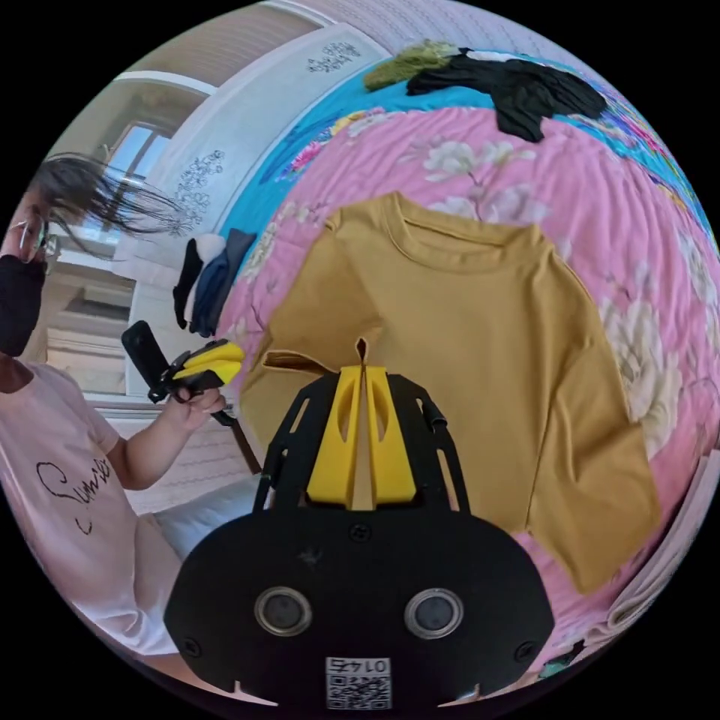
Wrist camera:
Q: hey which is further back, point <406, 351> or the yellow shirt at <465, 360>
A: point <406, 351>
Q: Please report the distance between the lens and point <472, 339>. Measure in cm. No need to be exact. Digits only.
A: 18
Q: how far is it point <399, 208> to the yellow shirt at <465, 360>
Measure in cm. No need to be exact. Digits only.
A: 21
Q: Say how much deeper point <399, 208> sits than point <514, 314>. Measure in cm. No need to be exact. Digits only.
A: 7
